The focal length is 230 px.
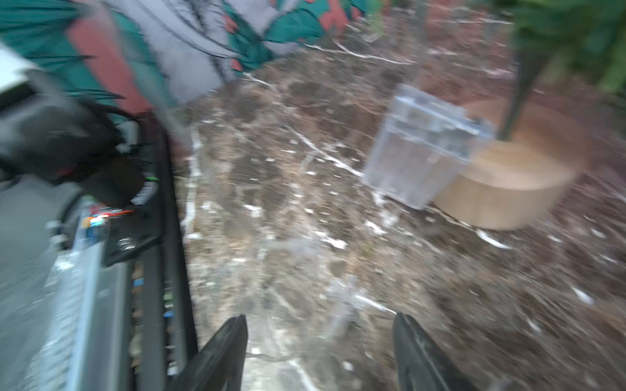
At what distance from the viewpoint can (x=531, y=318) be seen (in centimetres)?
15.1

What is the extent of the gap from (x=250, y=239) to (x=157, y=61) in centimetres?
48.3

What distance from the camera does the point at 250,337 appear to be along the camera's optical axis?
0.610 feet

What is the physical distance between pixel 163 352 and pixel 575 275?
0.323 m

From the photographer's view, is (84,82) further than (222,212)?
Yes

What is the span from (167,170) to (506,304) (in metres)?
0.434

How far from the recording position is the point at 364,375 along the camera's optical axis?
0.504ft

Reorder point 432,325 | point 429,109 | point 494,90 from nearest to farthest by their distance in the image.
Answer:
1. point 429,109
2. point 432,325
3. point 494,90

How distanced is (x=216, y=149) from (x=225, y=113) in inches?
4.04

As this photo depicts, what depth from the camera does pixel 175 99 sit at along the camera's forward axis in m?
0.554

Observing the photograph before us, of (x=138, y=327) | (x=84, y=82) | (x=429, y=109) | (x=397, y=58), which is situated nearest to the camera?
(x=429, y=109)

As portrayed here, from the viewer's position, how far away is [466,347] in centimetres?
15.0

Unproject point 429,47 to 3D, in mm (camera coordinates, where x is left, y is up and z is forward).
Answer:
(-210, 248, 414)

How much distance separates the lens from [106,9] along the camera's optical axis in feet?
1.400

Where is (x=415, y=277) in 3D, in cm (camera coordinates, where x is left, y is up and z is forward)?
(-8.3, -6.2, 18.4)

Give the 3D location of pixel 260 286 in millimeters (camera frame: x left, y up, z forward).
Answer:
(48, -77, 210)

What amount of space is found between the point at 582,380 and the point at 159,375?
0.287 metres

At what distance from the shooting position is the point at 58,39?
1.380 ft

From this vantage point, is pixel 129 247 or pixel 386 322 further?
pixel 129 247

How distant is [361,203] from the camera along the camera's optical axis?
0.240 metres

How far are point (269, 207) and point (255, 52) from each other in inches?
18.69

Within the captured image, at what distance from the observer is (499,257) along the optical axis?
0.584 feet

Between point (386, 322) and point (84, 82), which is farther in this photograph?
point (84, 82)
